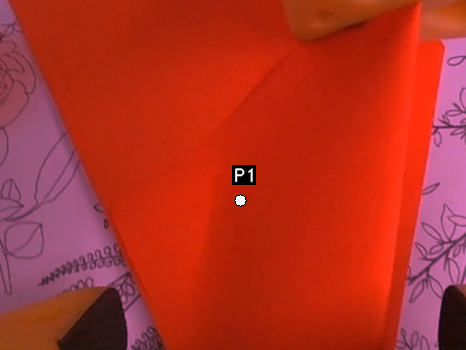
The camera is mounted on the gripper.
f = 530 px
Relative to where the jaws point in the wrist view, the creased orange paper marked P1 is 0.5cm up.
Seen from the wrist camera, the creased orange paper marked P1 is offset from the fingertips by 0.9cm left.
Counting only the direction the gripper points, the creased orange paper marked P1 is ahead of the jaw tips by 2.8cm.
